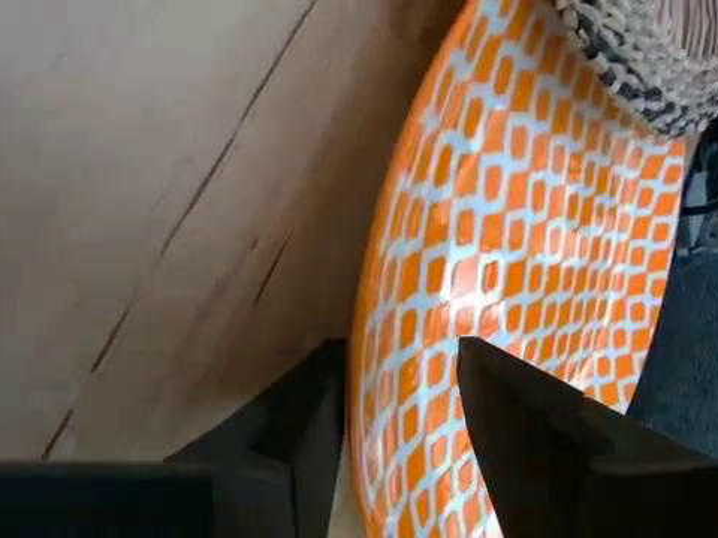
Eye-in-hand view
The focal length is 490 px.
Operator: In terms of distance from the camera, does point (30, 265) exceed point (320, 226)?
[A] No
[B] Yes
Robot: [A]
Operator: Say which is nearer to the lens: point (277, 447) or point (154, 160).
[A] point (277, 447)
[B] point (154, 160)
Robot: [A]
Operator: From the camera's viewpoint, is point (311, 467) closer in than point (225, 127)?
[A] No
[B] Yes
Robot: [B]
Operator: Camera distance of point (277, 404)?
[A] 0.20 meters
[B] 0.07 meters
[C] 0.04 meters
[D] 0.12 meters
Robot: [B]
